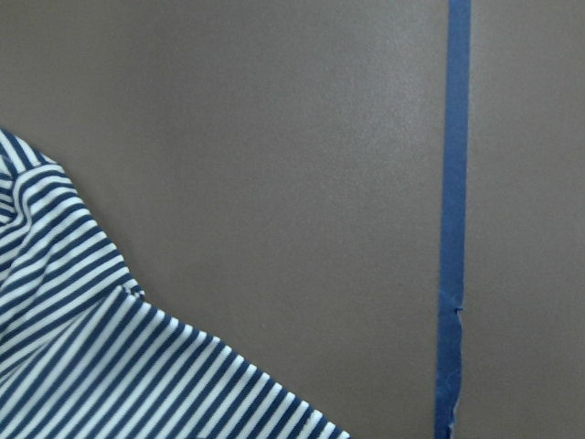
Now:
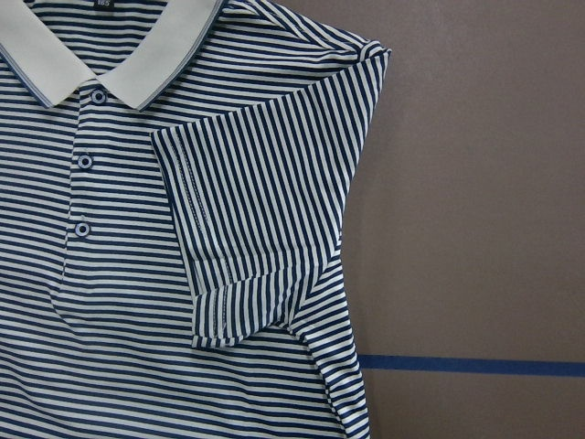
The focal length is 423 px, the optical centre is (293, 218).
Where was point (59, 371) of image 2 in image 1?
out of view
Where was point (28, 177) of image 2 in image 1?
out of view
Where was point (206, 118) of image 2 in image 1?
out of view
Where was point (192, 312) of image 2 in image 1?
out of view
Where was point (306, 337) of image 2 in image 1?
out of view
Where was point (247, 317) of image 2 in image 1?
out of view
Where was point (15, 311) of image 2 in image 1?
out of view
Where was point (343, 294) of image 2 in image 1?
out of view
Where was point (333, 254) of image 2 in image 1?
out of view
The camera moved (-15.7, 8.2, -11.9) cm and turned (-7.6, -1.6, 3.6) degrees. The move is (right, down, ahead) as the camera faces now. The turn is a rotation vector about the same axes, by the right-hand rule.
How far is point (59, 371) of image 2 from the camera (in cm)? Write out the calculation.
In image 1: out of view, so can't triangulate
Depth ~ 30.5 cm
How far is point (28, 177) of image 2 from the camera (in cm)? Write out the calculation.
In image 1: out of view, so can't triangulate
Depth ~ 31.8 cm
